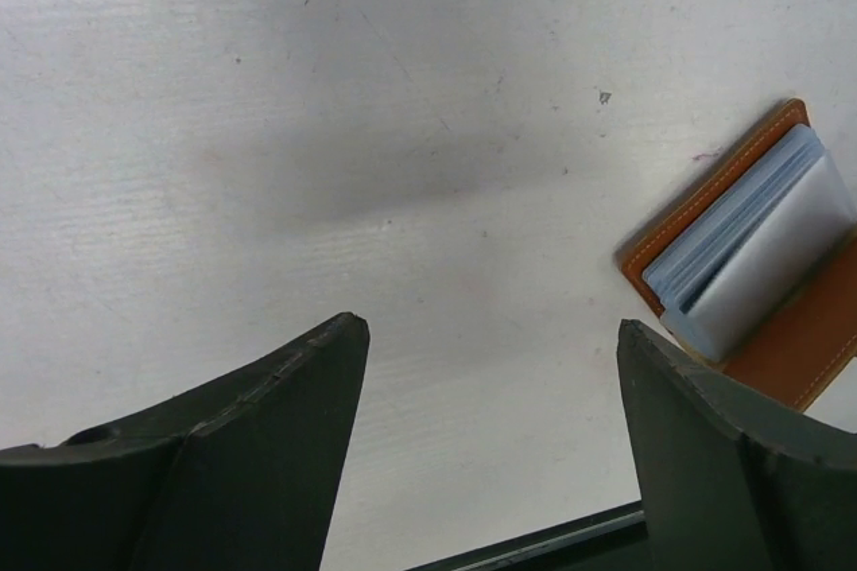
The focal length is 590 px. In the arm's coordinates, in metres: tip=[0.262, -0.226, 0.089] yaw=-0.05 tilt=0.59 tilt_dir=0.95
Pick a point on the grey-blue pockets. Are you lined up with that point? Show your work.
Grey-blue pockets: pixel (749, 236)
Going straight down, the gripper lands at: (424, 229)
Offset right in the image: about 0.129 m
Offset up in the image: about -0.009 m
Image right, in the arm's axes = (cos(yaw), sin(yaw)) = (cos(-0.05), sin(-0.05)) = (0.999, -0.050)
Image up, in the arm's axes = (-sin(yaw), cos(yaw)) = (0.050, 0.999)
Move = offset right * image right + offset up * image up = 0.129 * (0.999, -0.050) + (-0.009) * (0.050, 0.999) = (0.128, -0.015) m
Goal = tip + move = (0.262, -0.226) + (0.128, -0.015) = (0.390, -0.241) m
Distance to move = sqrt(0.128^2 + (-0.015)^2) = 0.129 m
Lined up (within 0.02 m)? 0.129 >= 0.02, so no
